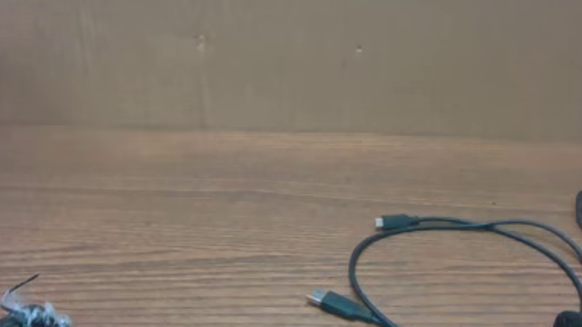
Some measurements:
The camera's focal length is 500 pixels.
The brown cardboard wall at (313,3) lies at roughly 0.573 m from the camera.
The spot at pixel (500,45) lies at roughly 0.571 m from the camera.
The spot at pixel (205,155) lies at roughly 0.586 m from the camera.
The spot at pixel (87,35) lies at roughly 0.618 m from the camera.
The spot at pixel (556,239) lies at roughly 0.423 m from the camera.
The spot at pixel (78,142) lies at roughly 0.618 m from the camera.
